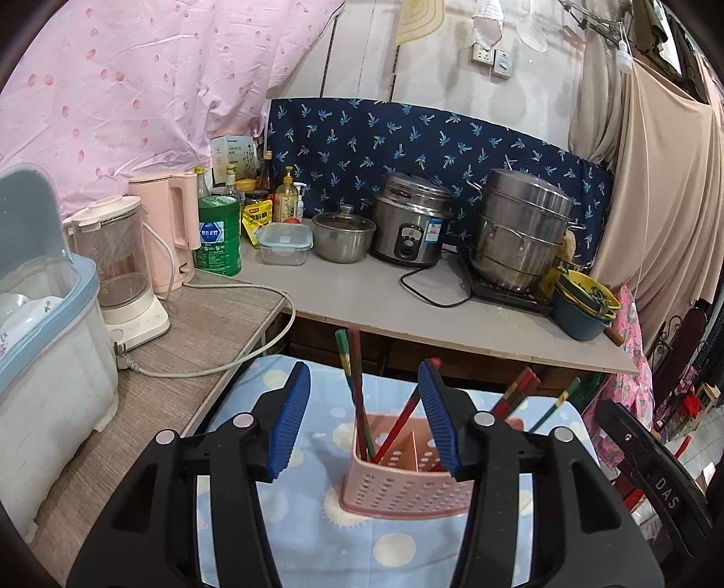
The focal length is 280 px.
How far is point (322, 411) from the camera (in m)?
0.40
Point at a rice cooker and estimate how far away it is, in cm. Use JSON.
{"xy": [413, 211], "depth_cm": 74.3}
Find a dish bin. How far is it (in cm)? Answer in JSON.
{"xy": [401, 489], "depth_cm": 21.6}
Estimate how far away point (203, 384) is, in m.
0.32
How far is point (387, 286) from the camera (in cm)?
71.7
